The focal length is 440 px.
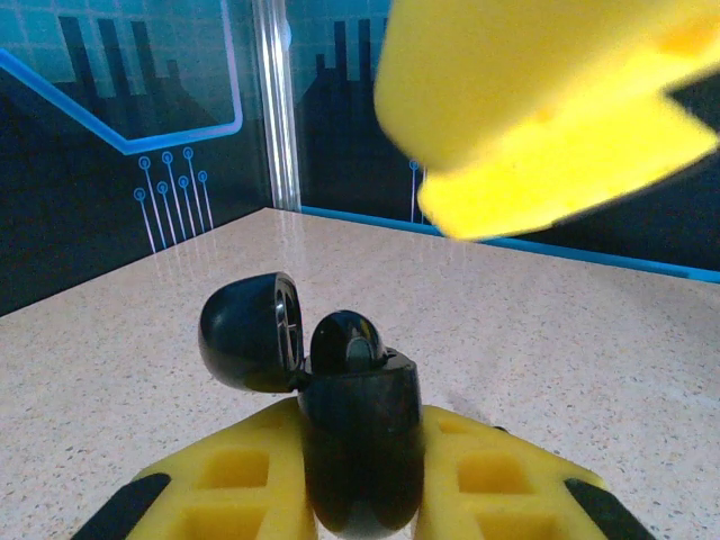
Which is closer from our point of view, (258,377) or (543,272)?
(258,377)

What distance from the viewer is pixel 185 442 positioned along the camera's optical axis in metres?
0.306

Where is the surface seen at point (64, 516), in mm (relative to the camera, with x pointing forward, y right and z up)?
(257, -175, -147)

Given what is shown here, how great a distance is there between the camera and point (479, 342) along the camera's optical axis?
0.405 metres

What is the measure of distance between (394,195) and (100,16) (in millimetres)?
460

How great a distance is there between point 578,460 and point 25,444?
38.1 centimetres

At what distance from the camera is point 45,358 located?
0.400 meters

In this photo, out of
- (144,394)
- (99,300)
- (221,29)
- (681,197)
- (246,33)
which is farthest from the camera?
(246,33)

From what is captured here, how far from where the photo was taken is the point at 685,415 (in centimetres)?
31.4

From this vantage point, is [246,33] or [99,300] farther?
[246,33]

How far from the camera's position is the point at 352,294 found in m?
0.496

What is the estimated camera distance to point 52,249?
1.668 ft

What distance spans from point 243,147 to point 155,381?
1.575ft

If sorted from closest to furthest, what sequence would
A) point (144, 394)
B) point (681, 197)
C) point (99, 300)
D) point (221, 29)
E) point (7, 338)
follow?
1. point (144, 394)
2. point (7, 338)
3. point (99, 300)
4. point (681, 197)
5. point (221, 29)

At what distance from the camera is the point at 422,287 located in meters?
0.509

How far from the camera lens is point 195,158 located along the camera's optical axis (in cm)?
65.9

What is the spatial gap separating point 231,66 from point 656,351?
0.678 meters

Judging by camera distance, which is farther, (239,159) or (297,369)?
(239,159)

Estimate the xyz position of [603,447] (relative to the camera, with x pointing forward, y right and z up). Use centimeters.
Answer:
(29.1, 16.3, -11.9)

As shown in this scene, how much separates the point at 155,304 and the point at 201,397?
184 mm

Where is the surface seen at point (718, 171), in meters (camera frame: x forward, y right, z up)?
(0.504, 0.417, 0.114)

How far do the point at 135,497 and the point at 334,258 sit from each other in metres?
0.536

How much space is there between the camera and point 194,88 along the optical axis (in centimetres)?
63.5
